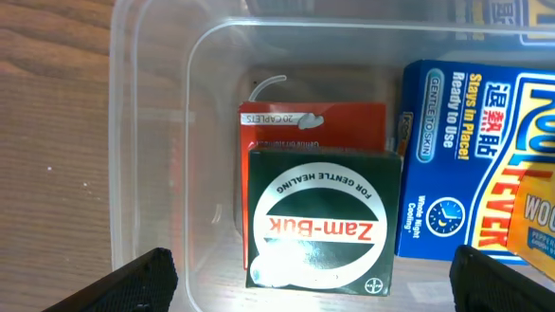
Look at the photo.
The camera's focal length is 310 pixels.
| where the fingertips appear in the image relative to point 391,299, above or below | above |
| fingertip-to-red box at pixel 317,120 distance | 7.5 centimetres |
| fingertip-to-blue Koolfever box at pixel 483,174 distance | 11.4 centimetres |
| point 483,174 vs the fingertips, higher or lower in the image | higher |
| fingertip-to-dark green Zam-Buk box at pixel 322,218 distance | 3.6 centimetres |
